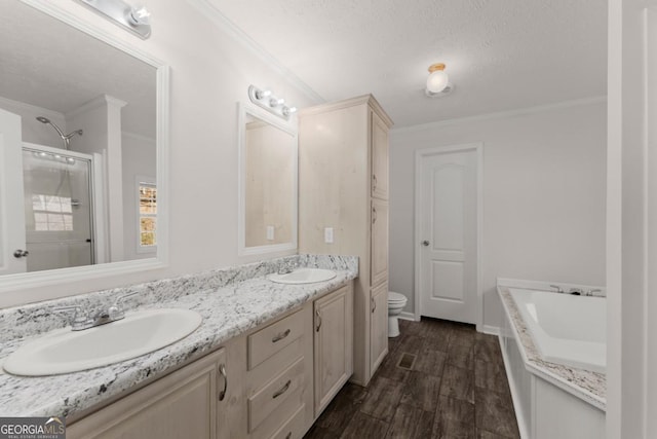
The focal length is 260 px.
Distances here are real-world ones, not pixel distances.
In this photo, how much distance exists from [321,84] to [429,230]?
2108mm

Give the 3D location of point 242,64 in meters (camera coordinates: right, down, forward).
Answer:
(-0.57, -1.03, 1.75)

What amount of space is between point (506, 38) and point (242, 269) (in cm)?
231

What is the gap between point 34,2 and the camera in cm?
94

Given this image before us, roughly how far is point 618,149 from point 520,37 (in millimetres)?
1868

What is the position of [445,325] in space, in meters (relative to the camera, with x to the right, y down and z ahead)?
(1.39, 1.26, 3.15)

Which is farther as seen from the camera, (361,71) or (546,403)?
(361,71)

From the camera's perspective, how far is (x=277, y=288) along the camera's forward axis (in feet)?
5.01

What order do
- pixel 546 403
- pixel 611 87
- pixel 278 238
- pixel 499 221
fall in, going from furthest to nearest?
pixel 499 221 > pixel 278 238 > pixel 546 403 > pixel 611 87

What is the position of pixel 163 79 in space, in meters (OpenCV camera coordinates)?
(-0.81, -0.69, 1.30)

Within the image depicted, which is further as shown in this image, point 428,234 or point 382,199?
point 428,234

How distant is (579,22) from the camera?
160 centimetres

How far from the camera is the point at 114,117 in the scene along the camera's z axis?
1.15m

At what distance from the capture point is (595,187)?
2.54 m

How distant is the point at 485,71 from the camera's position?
7.04ft

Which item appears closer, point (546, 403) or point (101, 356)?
point (101, 356)

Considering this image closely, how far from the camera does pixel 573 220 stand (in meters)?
2.61

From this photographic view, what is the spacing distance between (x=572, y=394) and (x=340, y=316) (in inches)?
46.8

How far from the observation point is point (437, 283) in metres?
3.26

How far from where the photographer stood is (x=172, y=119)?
1343 mm

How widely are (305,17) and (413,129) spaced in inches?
85.1

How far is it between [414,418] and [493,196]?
7.73 feet

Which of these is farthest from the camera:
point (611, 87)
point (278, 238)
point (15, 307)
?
point (278, 238)
